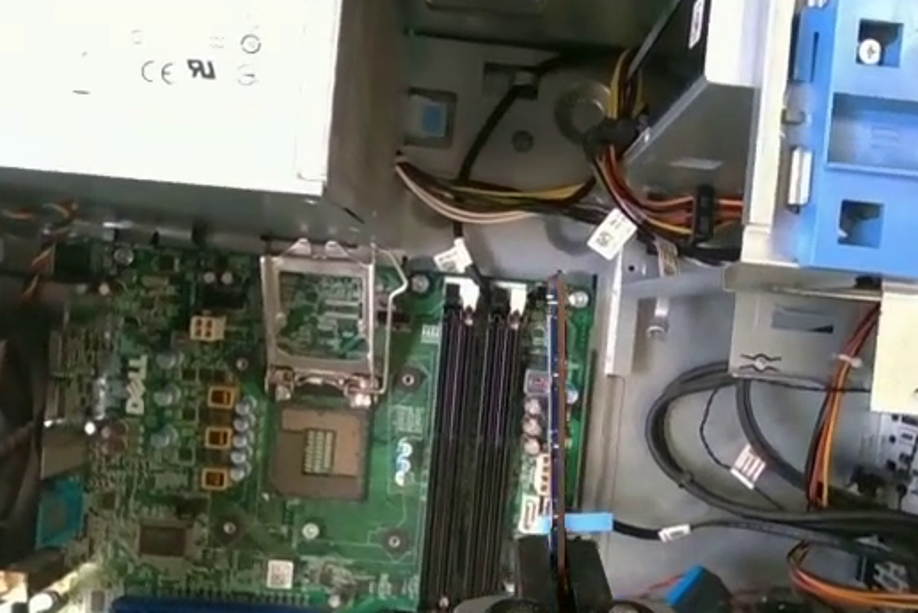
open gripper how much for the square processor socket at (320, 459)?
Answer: 41 mm
